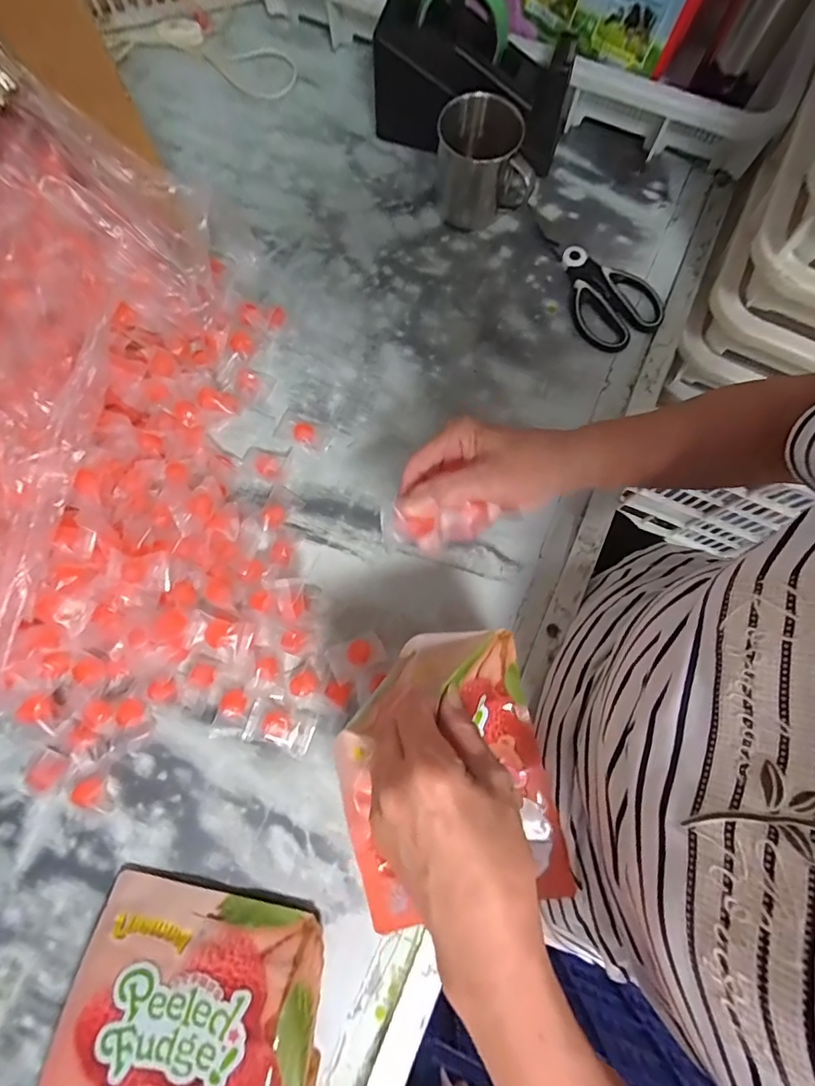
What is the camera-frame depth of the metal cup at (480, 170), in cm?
48.7
